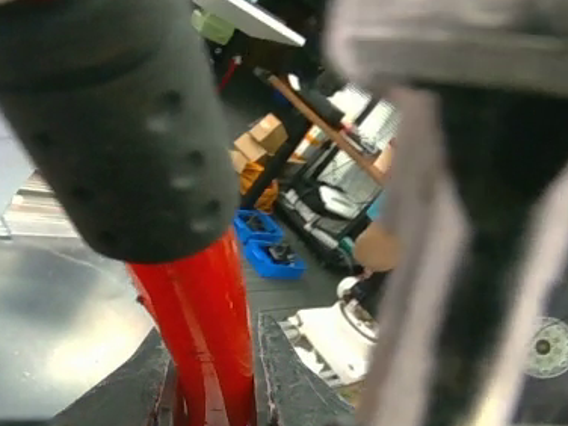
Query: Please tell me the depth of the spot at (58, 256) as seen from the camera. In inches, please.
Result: about 32.1 inches
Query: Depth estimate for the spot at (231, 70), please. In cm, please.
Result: about 464.1 centimeters
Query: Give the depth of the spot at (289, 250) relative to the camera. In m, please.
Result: about 3.290 meters
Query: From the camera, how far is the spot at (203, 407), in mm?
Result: about 98 millimeters
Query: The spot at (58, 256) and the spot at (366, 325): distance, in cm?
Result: about 52.6 centimeters
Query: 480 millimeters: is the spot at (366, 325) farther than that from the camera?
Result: yes
